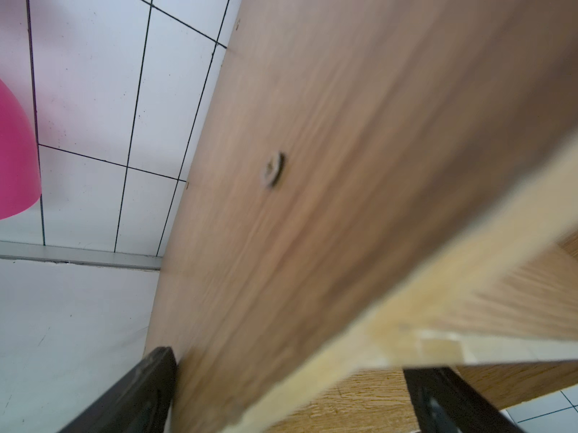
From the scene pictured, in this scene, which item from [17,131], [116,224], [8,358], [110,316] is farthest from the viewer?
[116,224]

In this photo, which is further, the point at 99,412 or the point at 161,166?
the point at 161,166

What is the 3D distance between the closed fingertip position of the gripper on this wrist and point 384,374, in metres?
0.179

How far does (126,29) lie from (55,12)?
0.050m

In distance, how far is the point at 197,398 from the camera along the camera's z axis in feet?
0.239

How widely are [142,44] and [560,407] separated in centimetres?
96.4

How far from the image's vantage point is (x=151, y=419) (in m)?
0.079

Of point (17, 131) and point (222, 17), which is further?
point (222, 17)

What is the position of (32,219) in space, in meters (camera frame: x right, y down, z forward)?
(-0.310, 0.003, 0.275)

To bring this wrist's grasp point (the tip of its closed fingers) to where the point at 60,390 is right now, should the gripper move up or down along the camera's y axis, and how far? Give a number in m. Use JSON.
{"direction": "down", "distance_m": 0.108}

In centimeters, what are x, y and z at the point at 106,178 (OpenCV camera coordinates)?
(-22.0, -4.3, 27.9)

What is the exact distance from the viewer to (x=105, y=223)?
1.028ft

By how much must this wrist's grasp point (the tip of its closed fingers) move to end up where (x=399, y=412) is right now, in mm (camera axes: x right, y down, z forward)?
(97, 105, 114)

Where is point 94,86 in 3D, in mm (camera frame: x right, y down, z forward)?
(-187, -117, 222)

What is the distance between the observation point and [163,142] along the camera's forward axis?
0.908 feet

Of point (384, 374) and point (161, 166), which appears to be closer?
point (384, 374)

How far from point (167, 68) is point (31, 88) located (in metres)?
0.120

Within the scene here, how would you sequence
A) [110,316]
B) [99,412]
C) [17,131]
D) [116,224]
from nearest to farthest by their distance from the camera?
[99,412] < [17,131] < [110,316] < [116,224]

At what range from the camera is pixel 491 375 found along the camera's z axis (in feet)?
0.886

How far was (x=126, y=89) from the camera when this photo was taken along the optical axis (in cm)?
23.3

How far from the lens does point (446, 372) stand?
73 mm

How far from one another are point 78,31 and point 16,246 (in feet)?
0.843

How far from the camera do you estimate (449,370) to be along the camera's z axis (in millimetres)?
73

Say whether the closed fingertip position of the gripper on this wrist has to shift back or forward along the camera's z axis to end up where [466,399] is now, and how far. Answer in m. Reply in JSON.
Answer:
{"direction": "back", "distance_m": 0.031}

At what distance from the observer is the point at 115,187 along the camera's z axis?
0.949 feet

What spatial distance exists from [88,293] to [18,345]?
7.1cm

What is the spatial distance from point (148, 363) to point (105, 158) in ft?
0.875
